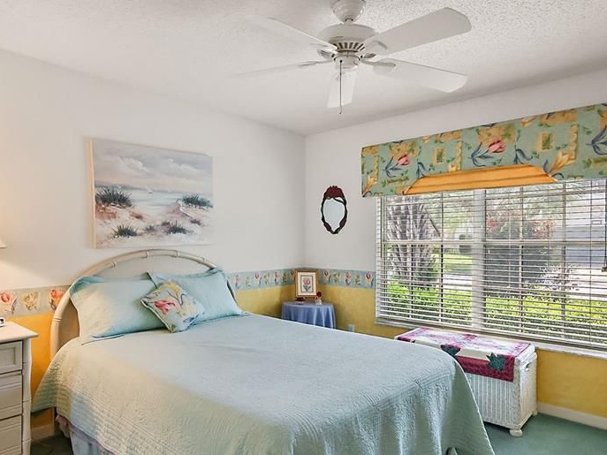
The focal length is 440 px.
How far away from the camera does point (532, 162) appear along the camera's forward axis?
11.0ft

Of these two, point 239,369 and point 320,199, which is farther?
point 320,199

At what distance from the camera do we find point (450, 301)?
153 inches

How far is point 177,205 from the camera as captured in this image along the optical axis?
360 centimetres

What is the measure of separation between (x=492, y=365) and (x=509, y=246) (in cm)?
100

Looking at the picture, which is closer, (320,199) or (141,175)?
(141,175)

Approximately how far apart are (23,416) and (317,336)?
1.71m

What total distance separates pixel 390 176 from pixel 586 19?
1.97 metres

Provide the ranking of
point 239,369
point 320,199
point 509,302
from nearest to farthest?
point 239,369
point 509,302
point 320,199

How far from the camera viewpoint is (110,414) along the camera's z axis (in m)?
2.12

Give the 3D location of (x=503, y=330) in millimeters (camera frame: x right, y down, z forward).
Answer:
(1614, 842, 3575)

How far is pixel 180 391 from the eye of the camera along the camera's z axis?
73.6 inches

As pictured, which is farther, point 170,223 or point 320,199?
point 320,199

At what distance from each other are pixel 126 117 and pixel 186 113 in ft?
1.83

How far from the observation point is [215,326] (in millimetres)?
3069

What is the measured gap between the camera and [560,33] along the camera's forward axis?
8.34 feet

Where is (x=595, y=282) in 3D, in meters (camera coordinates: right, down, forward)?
(2.05, 0.39, 3.15)

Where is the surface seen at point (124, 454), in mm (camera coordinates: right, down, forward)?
(-841, 1065, 1978)

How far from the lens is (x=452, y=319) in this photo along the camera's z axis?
3869 millimetres

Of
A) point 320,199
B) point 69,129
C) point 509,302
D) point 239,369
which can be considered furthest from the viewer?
point 320,199

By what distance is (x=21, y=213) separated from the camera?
9.00ft

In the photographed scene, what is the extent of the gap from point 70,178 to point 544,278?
3.54 meters

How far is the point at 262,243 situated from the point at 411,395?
102 inches
